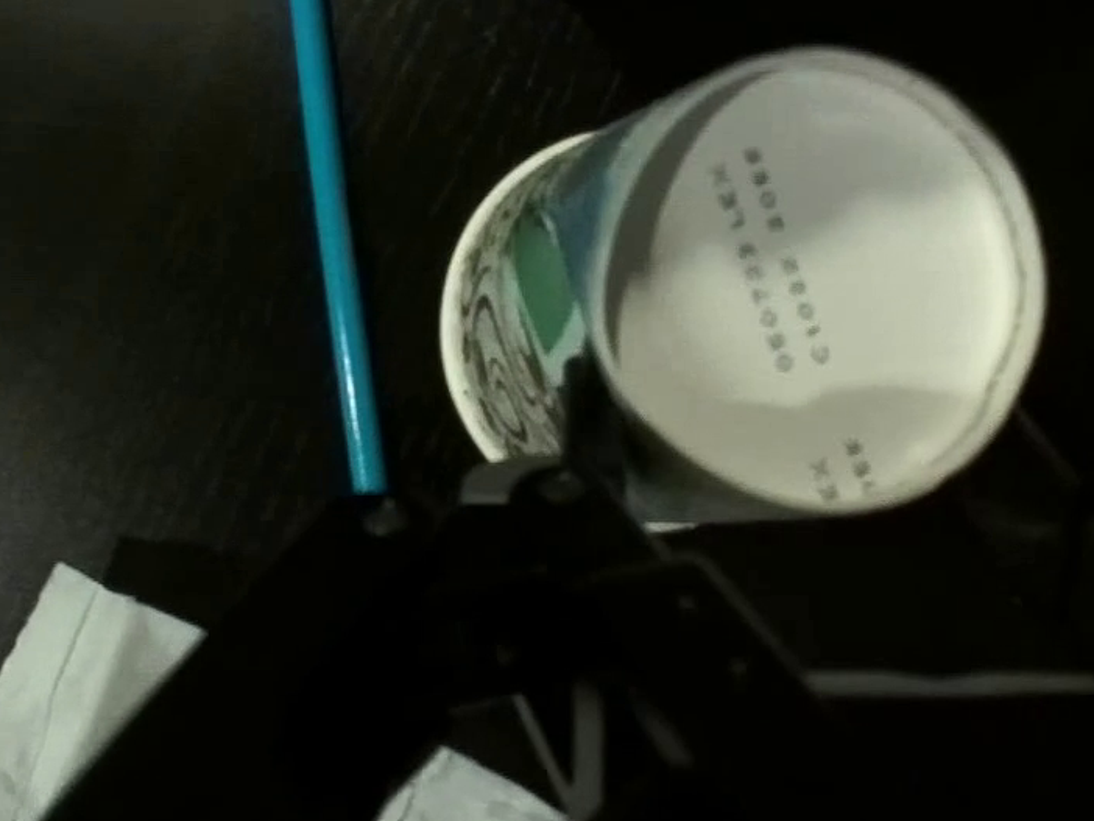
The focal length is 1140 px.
The depth at the blue stick is 25 cm.
The width of the cup seen at column 769, row 243 is 6 cm.
Measured point to point, the cup seen at column 769, row 243 and the blue stick seen at column 340, row 282 are 12 cm apart.
The depth of the cup seen at column 769, row 243 is 15 cm.
